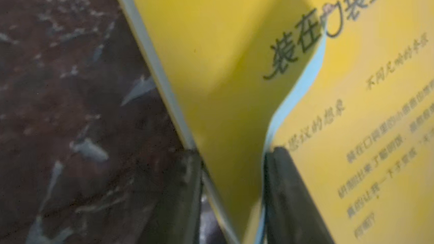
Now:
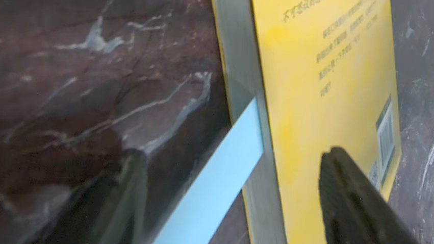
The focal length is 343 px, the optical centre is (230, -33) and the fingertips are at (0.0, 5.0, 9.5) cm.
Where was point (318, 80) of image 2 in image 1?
[347, 218]
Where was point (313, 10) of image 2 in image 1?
[322, 136]
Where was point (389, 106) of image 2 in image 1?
out of view
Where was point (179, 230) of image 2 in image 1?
out of view
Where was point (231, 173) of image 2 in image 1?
out of view
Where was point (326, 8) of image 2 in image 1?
[350, 123]
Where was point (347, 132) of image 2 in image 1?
out of view
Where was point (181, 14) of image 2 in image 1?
[148, 175]
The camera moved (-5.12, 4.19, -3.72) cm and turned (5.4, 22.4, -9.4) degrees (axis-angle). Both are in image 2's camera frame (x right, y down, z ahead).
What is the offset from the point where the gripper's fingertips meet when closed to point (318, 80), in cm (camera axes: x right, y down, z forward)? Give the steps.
Match in image 1: (347, 218)
Lens distortion: small
Without the rotation = (347, 218) rotated by (-5.4, -22.4, 9.4) degrees = (166, 268)
Shift in y = 268 - 80 = 188 px
Pixels from centre = 268 - (-33) = 301 px
Depth = (focal length × move down - pixels from centre × move ahead) / shift = (343 × 4.19 - 301 × (-3.72)) / 188 = (1437.17 - (-1119.72)) / 188 = 2556.89 / 188 = 13.6 cm
Right of the camera ≈ 3.5 cm
Down from the camera ≈ 4.2 cm
Offset = (right, down, depth) - fingertips = (3.5, 4.2, 13.6) - (0.0, 5.0, 9.5) = (3.5, -0.8, 4.1) cm
Would closing now pinch that exact spot? no
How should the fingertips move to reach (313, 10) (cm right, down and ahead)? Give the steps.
Match in image 1: (322, 136)
Lens distortion: small
Without the rotation = (322, 136) rotated by (-5.4, -22.4, 9.4) degrees = (154, 178)
Shift in y = 178 - 10 = 168 px
Pixels from centre = 178 - (-33) = 211 px
Depth = (focal length × move down - pixels from centre × move ahead) / shift = (343 × 4.19 - 211 × (-3.72)) / 168 = (1437.17 - (-784.92)) / 168 = 2222.09 / 168 = 13.2 cm
Right of the camera = (x - centre x) × depth / focal length = (313 - 230) × 13.2 / 343 = 3.2 cm
Down from the camera = (y - centre y) × depth / focal length = (10 - (-33)) × 13.2 / 343 = 1.7 cm
Offset = (right, down, depth) - fingertips = (3.2, 1.7, 13.2) - (0.0, 5.0, 9.5) = (3.2, -3.3, 3.7) cm
Would closing now pinch that exact spot? no
